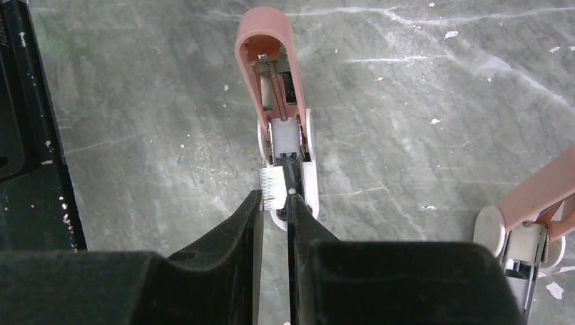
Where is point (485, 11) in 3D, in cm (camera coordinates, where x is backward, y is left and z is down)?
(-16.6, -10.8, -8.2)

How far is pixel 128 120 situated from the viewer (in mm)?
196

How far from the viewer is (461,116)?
0.166m

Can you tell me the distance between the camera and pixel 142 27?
19.7cm

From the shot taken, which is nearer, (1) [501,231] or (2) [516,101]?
(1) [501,231]

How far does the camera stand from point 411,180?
16.9cm

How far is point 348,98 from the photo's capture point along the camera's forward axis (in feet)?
0.576

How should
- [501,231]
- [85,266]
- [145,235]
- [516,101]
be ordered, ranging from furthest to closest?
[145,235], [516,101], [501,231], [85,266]

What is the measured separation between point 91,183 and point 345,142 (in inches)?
6.42

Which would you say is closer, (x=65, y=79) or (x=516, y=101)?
(x=516, y=101)

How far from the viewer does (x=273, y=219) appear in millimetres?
175

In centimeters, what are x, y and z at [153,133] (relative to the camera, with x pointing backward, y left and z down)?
(-19.4, 8.4, -1.8)

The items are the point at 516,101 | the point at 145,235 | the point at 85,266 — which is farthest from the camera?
the point at 145,235

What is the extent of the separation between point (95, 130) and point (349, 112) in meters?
0.161

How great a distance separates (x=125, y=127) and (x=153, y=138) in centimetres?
2.1

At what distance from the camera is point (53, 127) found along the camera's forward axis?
0.204m

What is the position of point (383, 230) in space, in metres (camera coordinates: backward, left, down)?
(-0.171, -0.053, 0.038)

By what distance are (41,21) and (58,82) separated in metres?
0.045

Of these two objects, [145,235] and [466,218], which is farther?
[145,235]

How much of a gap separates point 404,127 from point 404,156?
0.052 ft

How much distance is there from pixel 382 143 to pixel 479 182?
0.055 meters

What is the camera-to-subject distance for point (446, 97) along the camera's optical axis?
16.8cm

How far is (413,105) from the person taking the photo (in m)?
0.170
